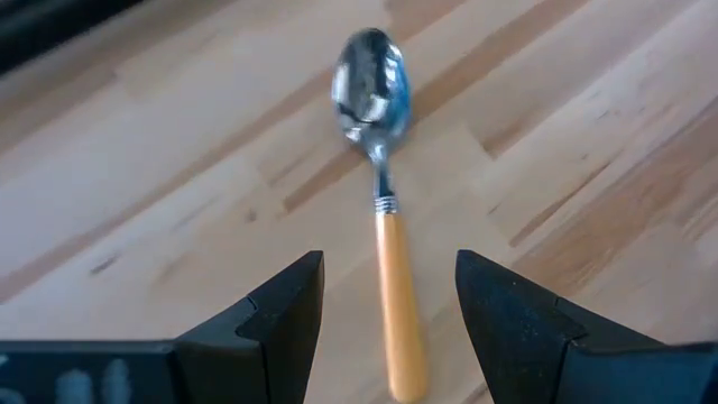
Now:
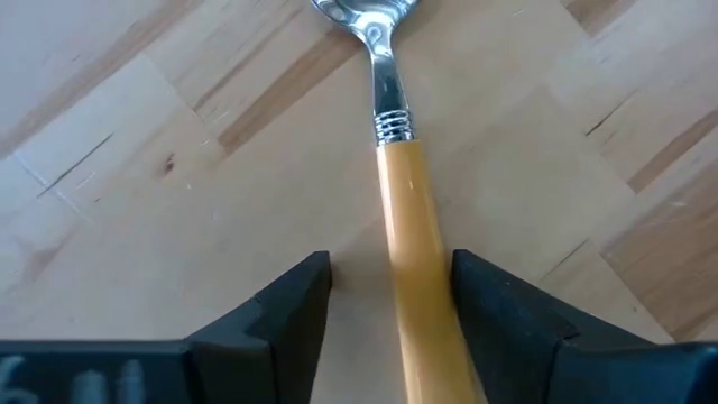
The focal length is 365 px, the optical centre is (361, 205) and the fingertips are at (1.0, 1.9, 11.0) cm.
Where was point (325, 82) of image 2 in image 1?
[347, 176]
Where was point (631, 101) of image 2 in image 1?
[511, 197]
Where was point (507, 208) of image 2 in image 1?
[445, 254]
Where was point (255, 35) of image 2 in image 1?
[306, 145]
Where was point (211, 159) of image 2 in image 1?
[278, 216]
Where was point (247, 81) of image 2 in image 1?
[301, 171]
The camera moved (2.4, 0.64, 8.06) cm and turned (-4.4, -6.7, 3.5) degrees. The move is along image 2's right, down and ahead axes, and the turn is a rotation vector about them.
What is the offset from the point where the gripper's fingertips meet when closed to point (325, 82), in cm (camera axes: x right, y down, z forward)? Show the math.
Same point in image 1: (347, 176)
Lens distortion: small
With the camera's turn undone = (347, 176) rotated by (4.4, 6.7, -3.5) degrees = (387, 147)
Shift in y = 147 - 82 = 65 px
Pixels from centre = 147 - 205 = -58 px
Depth = (focal length · move down - pixels from centre · move ahead) / shift = (365 · 0.64 - (-58) · 8.06) / 65 = (233.6 - (-467.48)) / 65 = 701.08 / 65 = 10.8 cm
Right of the camera = (x - centre x) · depth / focal length = (325 - 361) · 10.8 / 365 = -1.1 cm
Down from the camera = (y - centre y) · depth / focal length = (82 - 205) · 10.8 / 365 = -3.6 cm
From the fingertips = (right, down, depth) - fingertips = (-1.1, -3.6, 10.8) - (1.0, 1.9, 11.0) = (-2.1, -5.5, -0.2) cm
Is that point where the fingertips would close? no
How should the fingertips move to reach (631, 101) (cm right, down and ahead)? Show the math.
Same point in image 1: (511, 197)
Lens distortion: small
With the camera's turn undone = (511, 197) rotated by (4.4, 6.7, -3.5) degrees = (563, 156)
Shift in x = 563 - 631 = -68 px
Pixels from centre = 563 - 361 = 202 px
Depth = (focal length · move right - pixels from centre · move ahead) / shift = (365 · 2.4 - 202 · 8.06) / (-68) = (876 - 1628.12) / (-68) = -752.12 / (-68) = 11.1 cm
Right of the camera = (x - centre x) · depth / focal length = (631 - 361) · 11.1 / 365 = 8.2 cm
Down from the camera = (y - centre y) · depth / focal length = (101 - 205) · 11.1 / 365 = -3.2 cm
From the fingertips = (right, down, depth) - fingertips = (8.2, -3.2, 11.1) - (1.0, 1.9, 11.0) = (7.2, -5.1, 0.1) cm
Is that point where the fingertips would close? no
